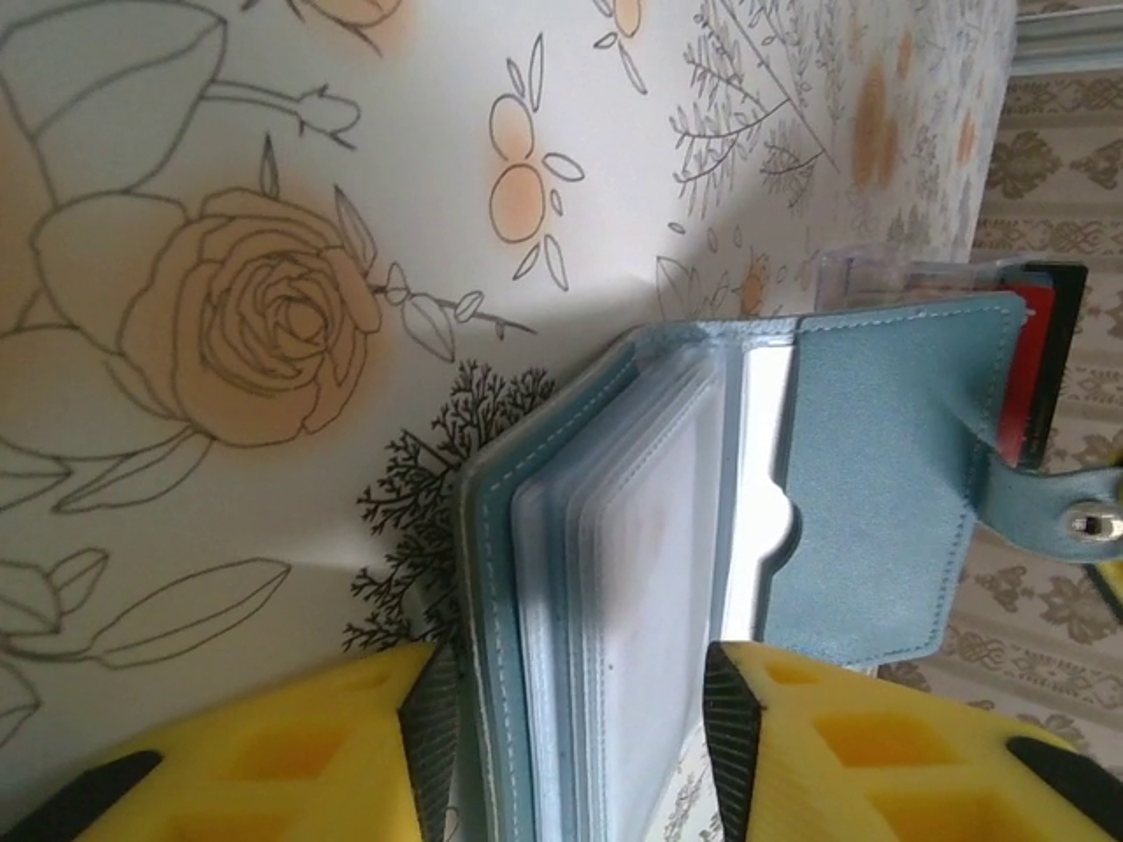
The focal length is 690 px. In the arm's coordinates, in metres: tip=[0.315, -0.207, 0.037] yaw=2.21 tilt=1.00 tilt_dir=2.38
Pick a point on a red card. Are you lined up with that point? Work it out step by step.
Red card: at (1039, 299)
Where the gripper would land, going straight down: (562, 664)
Error right in the picture ≈ 0.247 m
Error up in the picture ≈ 0.026 m
Picture right, in the arm's axes = (cos(yaw), sin(yaw)) = (cos(2.21), sin(2.21)) = (-0.597, 0.803)
Picture up, in the arm's axes = (-sin(yaw), cos(yaw)) = (-0.803, -0.597)
Move = error right * picture right + error up * picture up = 0.247 * (-0.597, 0.803) + 0.026 * (-0.803, -0.597) = (-0.168, 0.183) m
Goal = tip + move = (0.315, -0.207) + (-0.168, 0.183) = (0.147, -0.024) m
Distance to move = sqrt((-0.168)^2 + 0.183^2) = 0.248 m
Lined up (within 0.02 m)? 0.248 >= 0.02, so no
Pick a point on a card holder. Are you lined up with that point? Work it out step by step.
Card holder: at (836, 446)
Where the gripper would land, going straight down: (562, 664)
Error right in the picture ≈ 0.088 m
Error up in the picture ≈ 0.008 m
Picture right, in the arm's axes = (cos(yaw), sin(yaw)) = (cos(2.21), sin(2.21)) = (-0.597, 0.803)
Picture up, in the arm's axes = (-sin(yaw), cos(yaw)) = (-0.803, -0.597)
Move = error right * picture right + error up * picture up = 0.088 * (-0.597, 0.803) + 0.008 * (-0.803, -0.597) = (-0.059, 0.066) m
Goal = tip + move = (0.315, -0.207) + (-0.059, 0.066) = (0.256, -0.141) m
Distance to move = sqrt((-0.059)^2 + 0.066^2) = 0.089 m
Lined up (within 0.02 m)? 0.089 >= 0.02, so no
